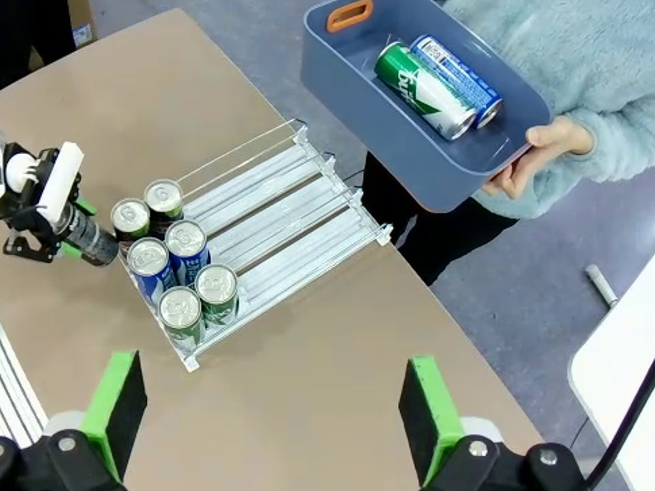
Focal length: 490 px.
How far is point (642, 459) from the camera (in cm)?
62.2
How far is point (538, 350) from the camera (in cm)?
165.2
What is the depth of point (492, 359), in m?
1.629
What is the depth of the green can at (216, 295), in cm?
57.4
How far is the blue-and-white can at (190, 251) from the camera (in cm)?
60.6
